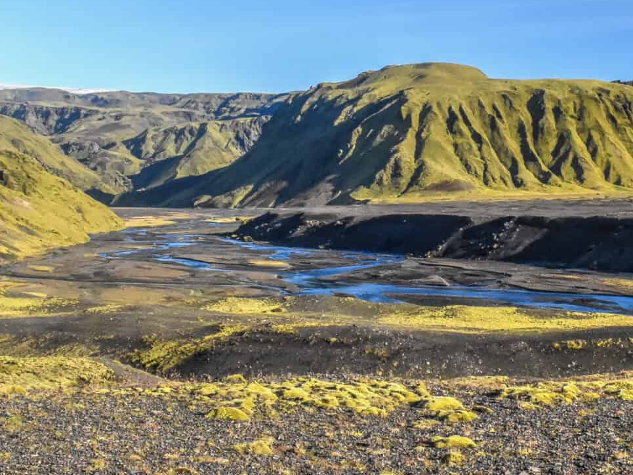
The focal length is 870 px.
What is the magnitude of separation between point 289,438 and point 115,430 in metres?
6.71

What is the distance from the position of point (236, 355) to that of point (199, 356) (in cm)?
248

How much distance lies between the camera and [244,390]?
4434 cm

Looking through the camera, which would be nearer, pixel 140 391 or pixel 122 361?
pixel 140 391

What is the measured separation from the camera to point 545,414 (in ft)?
118

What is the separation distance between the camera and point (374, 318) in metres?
80.8

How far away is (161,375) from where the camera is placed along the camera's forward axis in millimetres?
58918

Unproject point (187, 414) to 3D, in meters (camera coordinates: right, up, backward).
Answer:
(-5.04, -7.25, -38.23)

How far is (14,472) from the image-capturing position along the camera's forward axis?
2866 cm

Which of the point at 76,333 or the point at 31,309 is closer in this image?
the point at 76,333

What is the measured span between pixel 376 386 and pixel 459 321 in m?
32.5

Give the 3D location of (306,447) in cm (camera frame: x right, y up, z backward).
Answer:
(-14, -725, -3140)

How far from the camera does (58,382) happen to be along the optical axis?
49177mm

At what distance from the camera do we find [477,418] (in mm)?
35997

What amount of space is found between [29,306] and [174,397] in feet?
156

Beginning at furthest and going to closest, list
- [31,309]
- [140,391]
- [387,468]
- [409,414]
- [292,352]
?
[31,309]
[292,352]
[140,391]
[409,414]
[387,468]

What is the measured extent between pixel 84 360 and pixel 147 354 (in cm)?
789

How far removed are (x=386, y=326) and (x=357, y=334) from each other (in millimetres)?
5008

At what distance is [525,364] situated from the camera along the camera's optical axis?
5726cm

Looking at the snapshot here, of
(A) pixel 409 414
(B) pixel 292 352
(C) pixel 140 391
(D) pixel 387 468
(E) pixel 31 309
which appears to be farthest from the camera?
(E) pixel 31 309

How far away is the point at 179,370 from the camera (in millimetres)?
59520

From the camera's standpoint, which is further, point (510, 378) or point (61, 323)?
point (61, 323)

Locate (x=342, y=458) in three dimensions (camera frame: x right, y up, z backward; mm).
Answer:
(1036, -7303, -29904)
